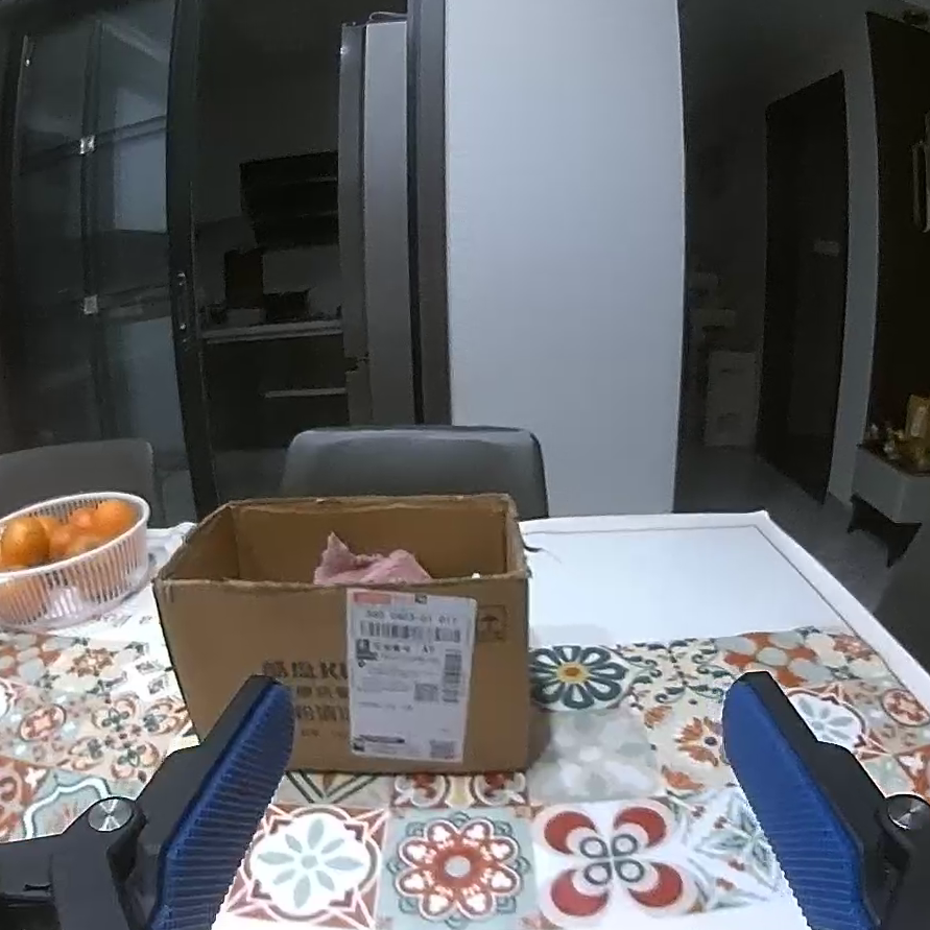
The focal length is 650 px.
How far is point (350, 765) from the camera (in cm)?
40.0
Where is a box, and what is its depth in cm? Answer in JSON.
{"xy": [238, 602], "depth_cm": 35.1}
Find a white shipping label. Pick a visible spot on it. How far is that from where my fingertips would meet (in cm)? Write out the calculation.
Where the fingertips would meet: at (511, 681), depth: about 12.9 cm
White shipping label: at (406, 644), depth: about 36.5 cm
Forward = object depth - fingertip depth = 36.5 - 12.9 = 23.6 cm
Right of the fingertips: about -5.9 cm
Down from the fingertips: about 4.5 cm
Total distance = sqrt(forward^2 + right^2 + down^2) = sqrt(23.6^2 + (-5.9)^2 + 4.5^2) = 24.7 cm
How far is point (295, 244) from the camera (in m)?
3.402
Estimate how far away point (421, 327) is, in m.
1.542
